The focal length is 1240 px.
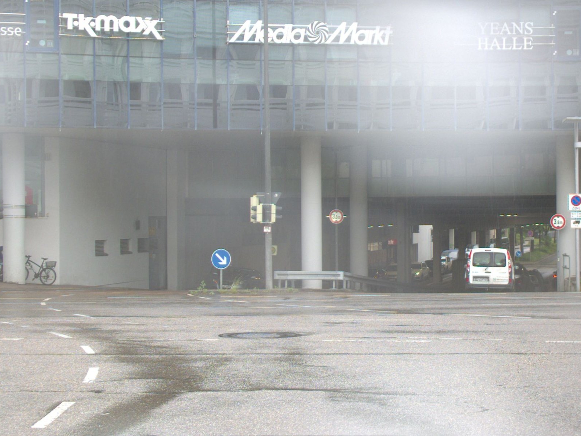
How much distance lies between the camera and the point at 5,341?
17645 millimetres

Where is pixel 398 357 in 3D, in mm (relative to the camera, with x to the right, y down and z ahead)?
(1291, 1660, 14938)

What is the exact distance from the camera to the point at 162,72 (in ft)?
145

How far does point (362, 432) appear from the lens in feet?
29.4

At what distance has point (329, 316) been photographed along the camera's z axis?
22465mm

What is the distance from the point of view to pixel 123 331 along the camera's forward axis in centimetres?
1925

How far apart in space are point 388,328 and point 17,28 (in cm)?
2663

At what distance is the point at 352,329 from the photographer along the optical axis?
62.6 ft

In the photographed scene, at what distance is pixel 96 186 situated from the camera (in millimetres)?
50333

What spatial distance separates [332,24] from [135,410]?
117 ft

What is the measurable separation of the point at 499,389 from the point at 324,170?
37039 mm

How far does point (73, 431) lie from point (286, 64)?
36.5m

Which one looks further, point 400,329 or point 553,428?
point 400,329

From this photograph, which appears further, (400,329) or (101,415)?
(400,329)

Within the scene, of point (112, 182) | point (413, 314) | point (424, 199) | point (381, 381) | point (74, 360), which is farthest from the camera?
point (424, 199)

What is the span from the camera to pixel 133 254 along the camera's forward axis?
176 feet

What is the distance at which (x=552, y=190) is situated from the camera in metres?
54.3

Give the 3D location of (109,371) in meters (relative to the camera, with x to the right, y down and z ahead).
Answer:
(-1.98, 1.66, 13.61)

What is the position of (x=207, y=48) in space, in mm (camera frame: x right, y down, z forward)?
(-2979, -6043, 44554)

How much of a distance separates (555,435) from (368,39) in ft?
122

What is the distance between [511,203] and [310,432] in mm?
57359

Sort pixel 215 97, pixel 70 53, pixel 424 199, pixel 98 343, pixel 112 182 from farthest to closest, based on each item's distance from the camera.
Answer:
pixel 424 199, pixel 112 182, pixel 70 53, pixel 215 97, pixel 98 343

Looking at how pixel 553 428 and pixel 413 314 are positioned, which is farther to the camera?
pixel 413 314
